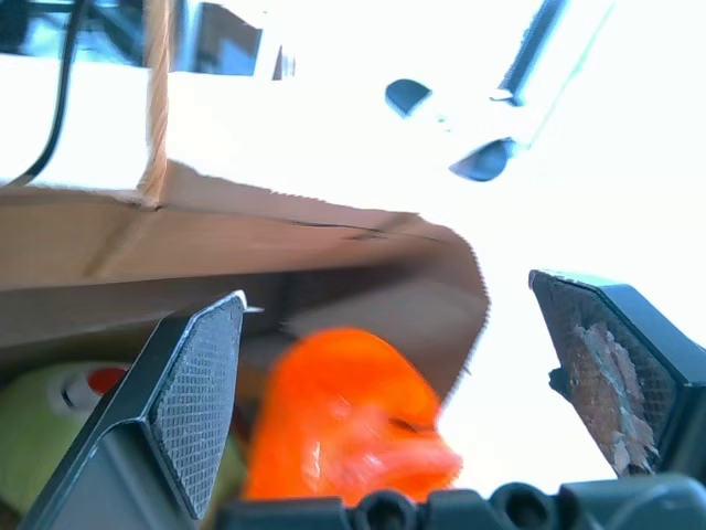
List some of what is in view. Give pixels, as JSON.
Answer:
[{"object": "green plush toy", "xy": [44, 415]}]

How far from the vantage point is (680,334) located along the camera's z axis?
0.215 ft

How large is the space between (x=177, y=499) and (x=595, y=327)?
0.245 feet

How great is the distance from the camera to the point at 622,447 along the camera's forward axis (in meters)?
0.071

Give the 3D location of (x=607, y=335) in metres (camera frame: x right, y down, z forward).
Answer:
(0.044, 0.012, 0.073)

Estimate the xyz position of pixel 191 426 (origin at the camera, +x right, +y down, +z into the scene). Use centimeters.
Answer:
(-2.6, 2.6, 7.1)

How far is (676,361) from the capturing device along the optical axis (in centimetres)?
6.0

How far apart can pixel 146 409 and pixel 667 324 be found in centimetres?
7.9

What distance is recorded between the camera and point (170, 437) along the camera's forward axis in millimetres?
64

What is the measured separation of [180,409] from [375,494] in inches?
1.27

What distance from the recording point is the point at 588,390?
7.9 cm

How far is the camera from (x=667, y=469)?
0.204ft

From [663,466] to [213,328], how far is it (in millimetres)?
78

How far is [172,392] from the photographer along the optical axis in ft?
0.214

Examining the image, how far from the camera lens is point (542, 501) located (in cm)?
5.2
